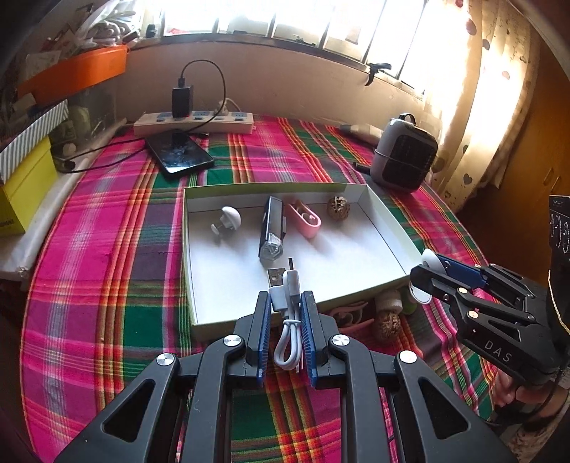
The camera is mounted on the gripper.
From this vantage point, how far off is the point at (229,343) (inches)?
2.9 inches or so.

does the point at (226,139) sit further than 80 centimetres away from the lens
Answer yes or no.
No

